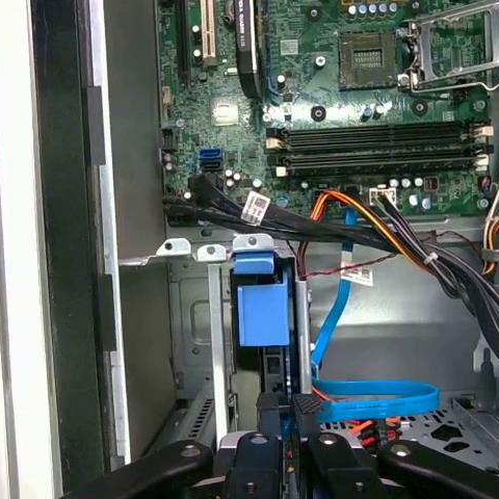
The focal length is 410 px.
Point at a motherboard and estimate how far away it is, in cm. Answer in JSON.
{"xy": [288, 101], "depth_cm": 31.3}
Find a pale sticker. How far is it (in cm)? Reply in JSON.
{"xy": [256, 207], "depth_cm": 24.6}
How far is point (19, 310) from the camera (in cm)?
35.6
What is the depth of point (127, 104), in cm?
23.8
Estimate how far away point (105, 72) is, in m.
0.168
